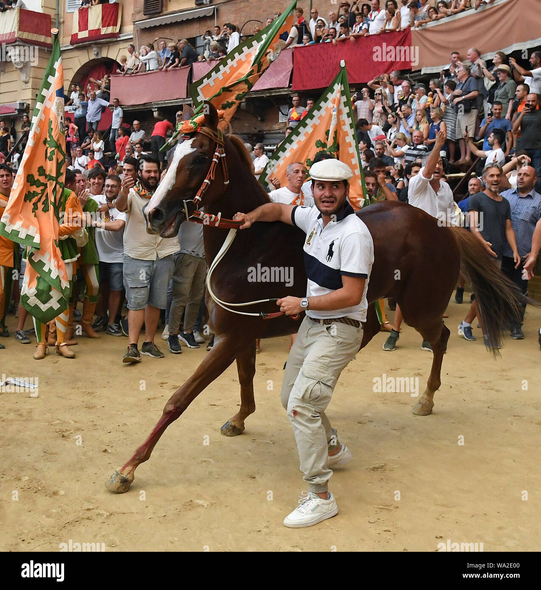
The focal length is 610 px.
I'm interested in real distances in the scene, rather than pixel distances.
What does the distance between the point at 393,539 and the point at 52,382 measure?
13.1 feet

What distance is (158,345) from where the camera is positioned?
754 cm

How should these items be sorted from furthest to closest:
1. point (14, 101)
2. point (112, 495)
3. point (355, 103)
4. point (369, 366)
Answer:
point (14, 101)
point (355, 103)
point (369, 366)
point (112, 495)

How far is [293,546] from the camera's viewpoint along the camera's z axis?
3117 mm

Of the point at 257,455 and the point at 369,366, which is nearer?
the point at 257,455

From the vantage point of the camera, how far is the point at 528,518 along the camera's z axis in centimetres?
341

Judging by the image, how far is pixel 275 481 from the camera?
13.0ft

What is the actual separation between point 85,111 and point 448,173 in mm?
15229

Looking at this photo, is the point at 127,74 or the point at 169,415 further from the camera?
the point at 127,74

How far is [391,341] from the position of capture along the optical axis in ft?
24.5

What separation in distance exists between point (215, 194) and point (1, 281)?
4633 mm

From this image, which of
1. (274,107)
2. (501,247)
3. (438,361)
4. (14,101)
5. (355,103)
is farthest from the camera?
(14,101)

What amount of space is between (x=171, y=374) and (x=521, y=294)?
3.53m

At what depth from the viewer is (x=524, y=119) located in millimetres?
10633

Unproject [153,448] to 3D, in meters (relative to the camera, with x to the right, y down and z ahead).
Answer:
(-0.85, 1.12, 4.40)

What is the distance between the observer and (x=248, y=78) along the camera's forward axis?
171 inches

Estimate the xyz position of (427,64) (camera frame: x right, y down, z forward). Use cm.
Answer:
(373, -547, 1439)

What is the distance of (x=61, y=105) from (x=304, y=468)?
15.2ft

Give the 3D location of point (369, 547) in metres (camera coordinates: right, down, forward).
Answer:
(0.51, 1.30, 3.12)

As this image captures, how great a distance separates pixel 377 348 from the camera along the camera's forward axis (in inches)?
299

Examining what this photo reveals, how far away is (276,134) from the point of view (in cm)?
2030

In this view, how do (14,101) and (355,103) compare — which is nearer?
(355,103)

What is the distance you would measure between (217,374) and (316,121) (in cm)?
316
